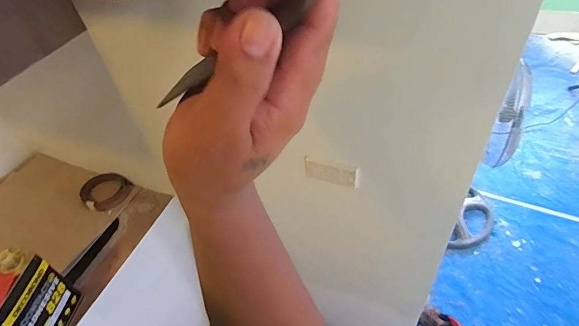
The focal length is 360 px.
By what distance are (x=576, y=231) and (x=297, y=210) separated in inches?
68.95

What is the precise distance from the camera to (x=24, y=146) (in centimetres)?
136.7

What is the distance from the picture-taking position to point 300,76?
6.85 inches

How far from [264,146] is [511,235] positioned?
6.872 feet

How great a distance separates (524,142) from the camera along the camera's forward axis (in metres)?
2.260

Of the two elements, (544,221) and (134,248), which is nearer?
(134,248)

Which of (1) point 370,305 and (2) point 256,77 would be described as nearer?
(2) point 256,77

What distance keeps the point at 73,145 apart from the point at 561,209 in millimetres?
2407

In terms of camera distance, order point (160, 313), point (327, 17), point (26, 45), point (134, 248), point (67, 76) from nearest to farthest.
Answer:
point (327, 17) < point (26, 45) < point (160, 313) < point (134, 248) < point (67, 76)

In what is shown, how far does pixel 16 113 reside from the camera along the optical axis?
1.317 metres

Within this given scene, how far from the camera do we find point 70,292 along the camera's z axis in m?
0.972

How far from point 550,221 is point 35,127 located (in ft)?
8.022

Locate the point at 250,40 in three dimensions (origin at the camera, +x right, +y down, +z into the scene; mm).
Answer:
(-16, -50, 150)

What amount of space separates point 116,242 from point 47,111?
632 millimetres

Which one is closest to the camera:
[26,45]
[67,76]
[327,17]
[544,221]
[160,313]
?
[327,17]

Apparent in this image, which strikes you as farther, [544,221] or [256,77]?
[544,221]

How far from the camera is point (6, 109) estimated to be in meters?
1.296

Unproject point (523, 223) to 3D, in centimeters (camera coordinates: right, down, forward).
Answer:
(124.6, 32.2, 194.4)

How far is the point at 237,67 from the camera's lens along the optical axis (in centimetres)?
15.1

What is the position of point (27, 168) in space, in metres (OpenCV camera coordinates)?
(-0.977, 0.021, 1.360)

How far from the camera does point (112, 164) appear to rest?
1.568 m

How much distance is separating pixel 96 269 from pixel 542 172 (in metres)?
2.308

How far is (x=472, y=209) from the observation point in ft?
6.555
